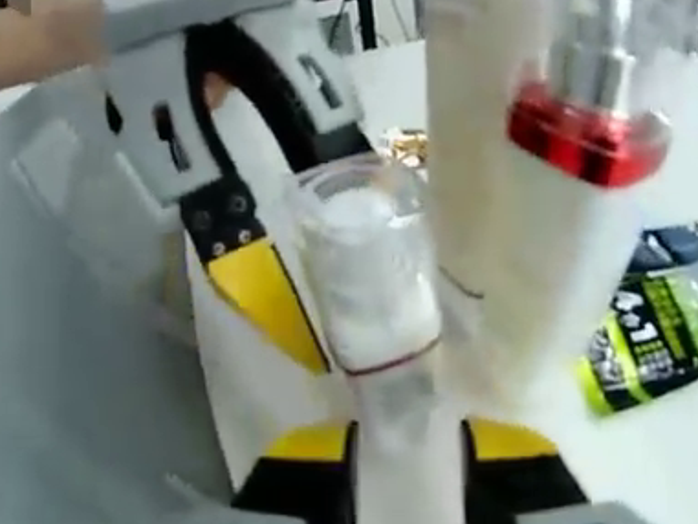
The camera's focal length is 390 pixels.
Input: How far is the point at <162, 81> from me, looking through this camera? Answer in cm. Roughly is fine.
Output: 11
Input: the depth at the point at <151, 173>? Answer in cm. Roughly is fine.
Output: 10
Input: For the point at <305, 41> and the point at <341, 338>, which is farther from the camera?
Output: point at <305, 41>
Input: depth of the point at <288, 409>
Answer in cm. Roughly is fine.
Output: 17
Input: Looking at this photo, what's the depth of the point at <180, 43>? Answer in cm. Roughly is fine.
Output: 11
